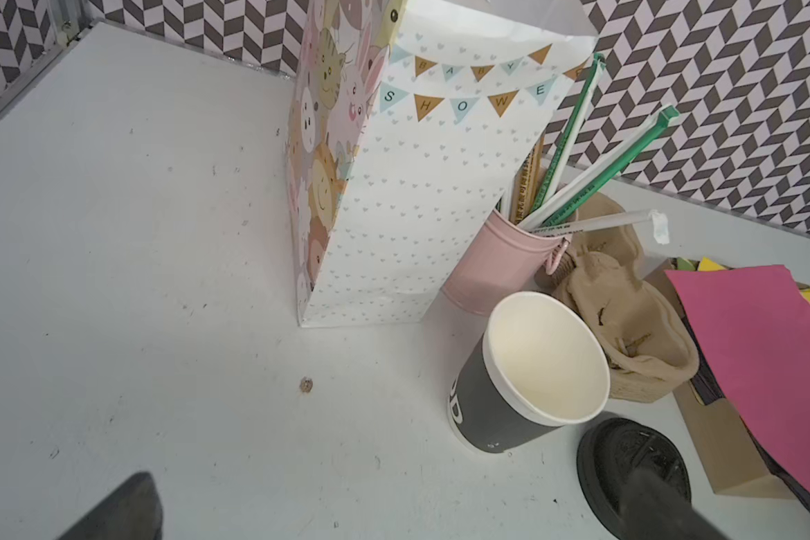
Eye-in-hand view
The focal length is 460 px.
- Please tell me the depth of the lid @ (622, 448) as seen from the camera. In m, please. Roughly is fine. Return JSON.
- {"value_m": 0.38}
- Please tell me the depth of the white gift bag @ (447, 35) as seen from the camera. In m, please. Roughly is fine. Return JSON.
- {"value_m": 0.22}
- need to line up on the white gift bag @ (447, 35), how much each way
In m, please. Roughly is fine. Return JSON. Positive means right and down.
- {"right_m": 0.04, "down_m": -0.07}
